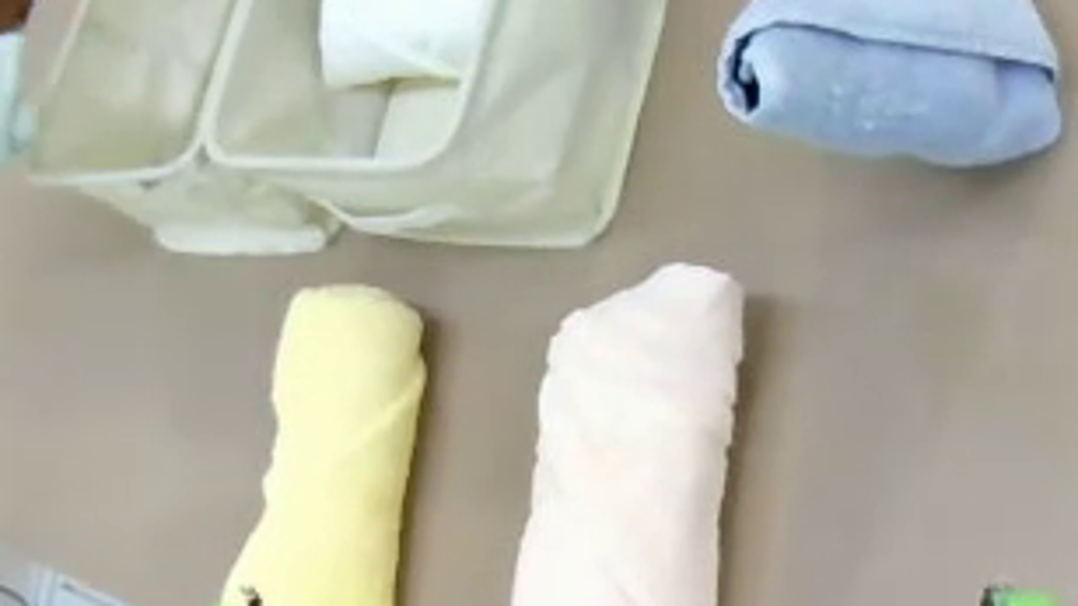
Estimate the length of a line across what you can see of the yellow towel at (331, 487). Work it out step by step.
True size ≈ 8.1 cm
Edge pixels: (267, 479), (405, 497)
Size in pixels = √((405 − 267)² + (497 − 479)²) = 139 px
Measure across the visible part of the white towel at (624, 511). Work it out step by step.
True size ≈ 9.0 cm
Edge pixels: (532, 498), (719, 526)
Size in pixels = √((719 − 532)² + (526 − 498)²) = 189 px
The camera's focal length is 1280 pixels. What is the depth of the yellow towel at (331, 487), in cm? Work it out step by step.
Distance from the camera = focal length × true size ÷ size in pixels = 1280 × 8.1 ÷ 139 = 74.6 cm
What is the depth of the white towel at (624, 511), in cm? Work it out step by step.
Distance from the camera = focal length × true size ÷ size in pixels = 1280 × 9.0 ÷ 189 = 61.0 cm
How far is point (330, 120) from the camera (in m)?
0.812
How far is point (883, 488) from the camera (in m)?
0.587
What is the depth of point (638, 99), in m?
0.732
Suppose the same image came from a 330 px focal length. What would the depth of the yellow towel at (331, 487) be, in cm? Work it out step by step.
Distance from the camera = focal length × true size ÷ size in pixels = 330 × 8.1 ÷ 139 = 19.2 cm
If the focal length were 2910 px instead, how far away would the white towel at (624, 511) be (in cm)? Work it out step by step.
Distance from the camera = focal length × true size ÷ size in pixels = 2910 × 9.0 ÷ 189 = 138.6 cm
